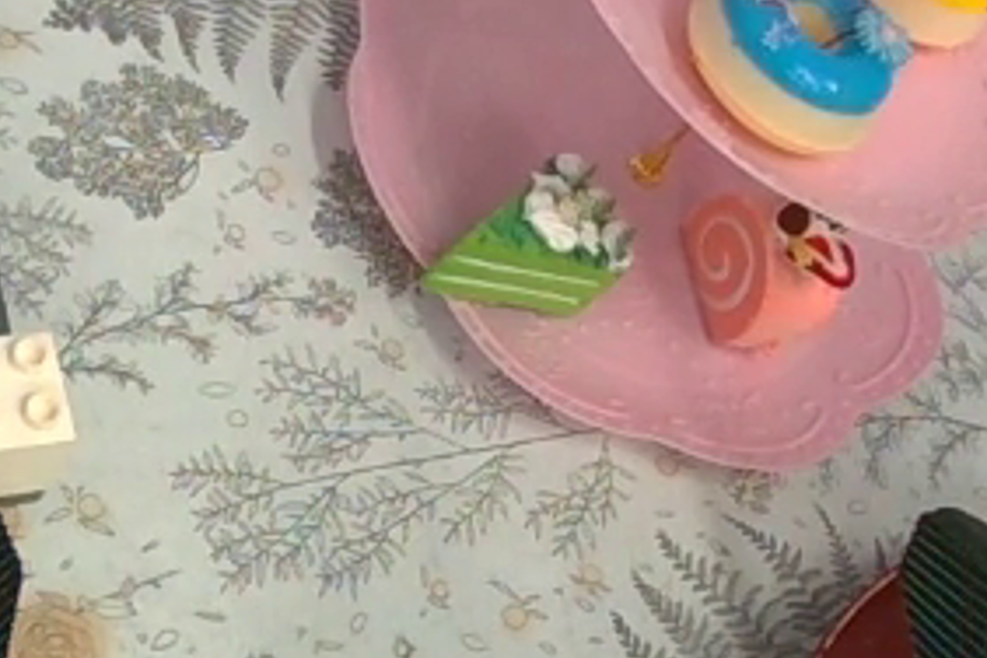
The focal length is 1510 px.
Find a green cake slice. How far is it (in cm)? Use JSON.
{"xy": [547, 250], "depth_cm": 49.7}
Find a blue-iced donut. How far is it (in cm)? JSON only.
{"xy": [792, 40], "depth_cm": 44.3}
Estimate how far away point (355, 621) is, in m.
0.46
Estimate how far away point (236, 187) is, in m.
0.51
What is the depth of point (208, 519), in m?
0.45
